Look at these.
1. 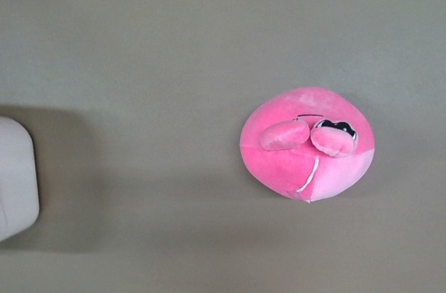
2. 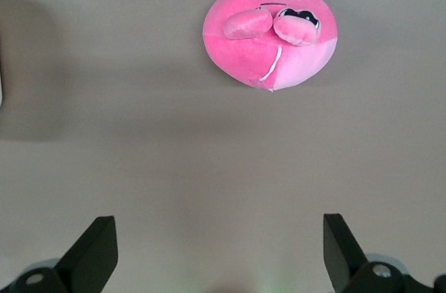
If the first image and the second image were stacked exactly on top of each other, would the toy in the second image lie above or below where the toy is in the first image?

above

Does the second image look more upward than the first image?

no

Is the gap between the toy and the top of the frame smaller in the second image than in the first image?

yes

